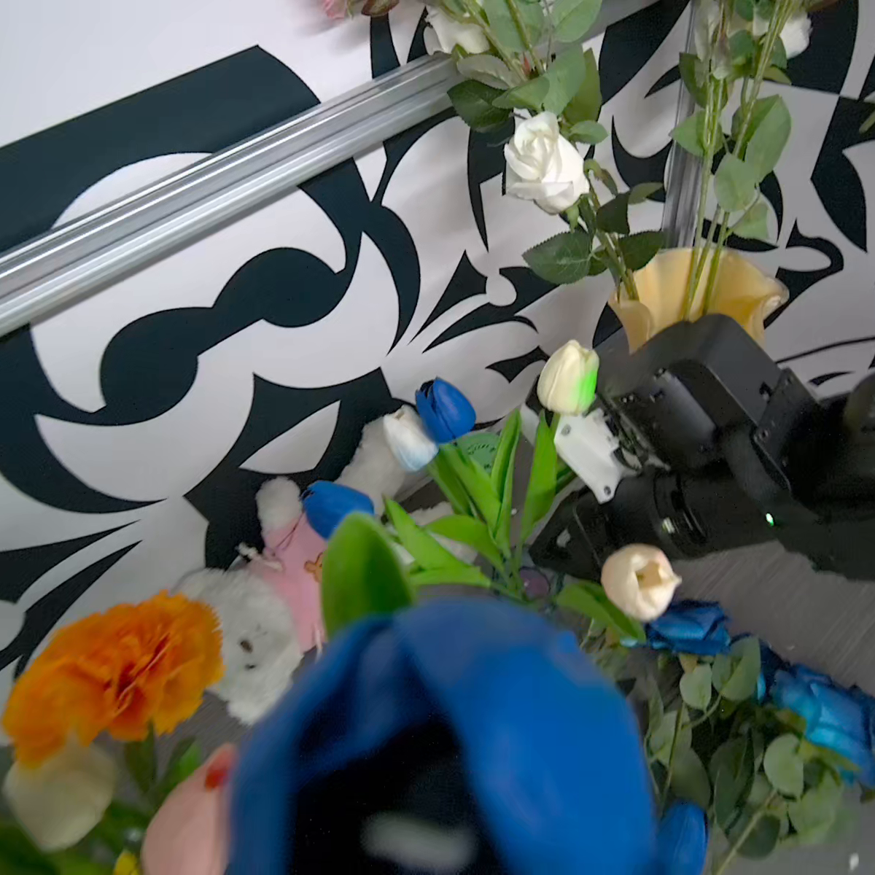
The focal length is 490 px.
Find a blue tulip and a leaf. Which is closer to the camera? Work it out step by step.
Blue tulip: pixel (446, 411), depth ≈ 31.8 cm
Leaf: pixel (558, 257), depth ≈ 35.8 cm
Depths: 31.8 < 35.8
Closer: blue tulip
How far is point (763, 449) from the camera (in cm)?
22.4
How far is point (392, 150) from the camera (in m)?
0.43
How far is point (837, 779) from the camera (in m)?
0.36
